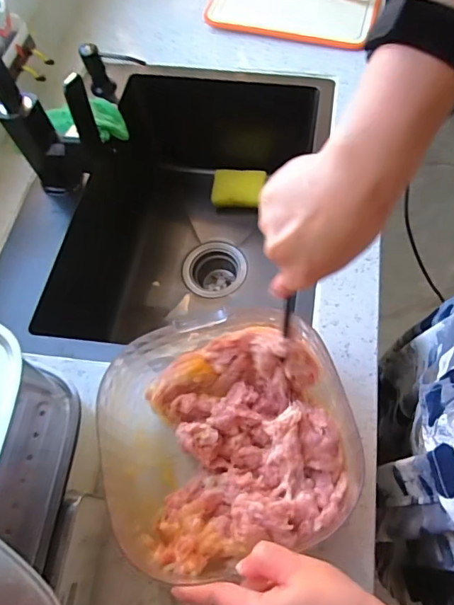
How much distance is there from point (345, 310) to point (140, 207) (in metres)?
0.53

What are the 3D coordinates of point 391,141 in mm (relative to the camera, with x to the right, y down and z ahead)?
(88, -85, 232)

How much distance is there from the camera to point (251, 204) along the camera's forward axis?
776 mm

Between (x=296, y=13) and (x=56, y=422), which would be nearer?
(x=56, y=422)

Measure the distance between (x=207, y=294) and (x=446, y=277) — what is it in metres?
0.81

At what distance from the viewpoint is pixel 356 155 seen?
23.9 centimetres

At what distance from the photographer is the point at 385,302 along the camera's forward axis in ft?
3.94

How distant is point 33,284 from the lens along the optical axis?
0.55 meters

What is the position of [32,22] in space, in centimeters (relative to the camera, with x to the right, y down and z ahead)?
(-24.8, -36.3, 62.7)

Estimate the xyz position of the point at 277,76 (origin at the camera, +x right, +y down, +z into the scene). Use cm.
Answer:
(7.8, -33.3, 66.6)

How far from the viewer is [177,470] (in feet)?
1.43

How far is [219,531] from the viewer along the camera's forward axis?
364 mm

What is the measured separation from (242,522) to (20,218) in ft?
1.53

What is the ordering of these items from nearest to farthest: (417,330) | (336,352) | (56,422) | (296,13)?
(56,422), (336,352), (417,330), (296,13)

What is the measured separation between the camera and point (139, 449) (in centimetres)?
42.9

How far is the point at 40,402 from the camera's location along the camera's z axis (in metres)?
0.37

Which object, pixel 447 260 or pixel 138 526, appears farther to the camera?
pixel 447 260

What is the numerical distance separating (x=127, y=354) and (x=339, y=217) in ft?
0.73

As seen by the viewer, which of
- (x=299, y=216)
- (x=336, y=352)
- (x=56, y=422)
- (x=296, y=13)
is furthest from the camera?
(x=296, y=13)

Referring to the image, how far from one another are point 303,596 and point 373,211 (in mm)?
238

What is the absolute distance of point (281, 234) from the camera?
0.28 meters

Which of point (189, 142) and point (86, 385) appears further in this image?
point (189, 142)

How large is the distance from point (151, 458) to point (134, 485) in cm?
4.2
